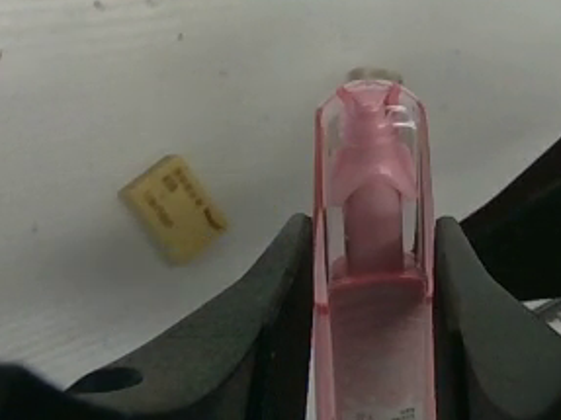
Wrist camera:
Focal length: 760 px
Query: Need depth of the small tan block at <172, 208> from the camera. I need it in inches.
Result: Close to 10.6 in.
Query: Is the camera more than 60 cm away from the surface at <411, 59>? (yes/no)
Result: no
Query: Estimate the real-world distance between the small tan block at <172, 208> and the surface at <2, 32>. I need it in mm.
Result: Roughly 77 mm in a straight line.
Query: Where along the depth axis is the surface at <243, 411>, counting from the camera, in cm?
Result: It's roughly 8.1 cm from the lens.
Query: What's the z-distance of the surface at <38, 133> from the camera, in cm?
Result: Maybe 25.8 cm.
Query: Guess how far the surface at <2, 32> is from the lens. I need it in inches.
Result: 9.9 in, roughly.
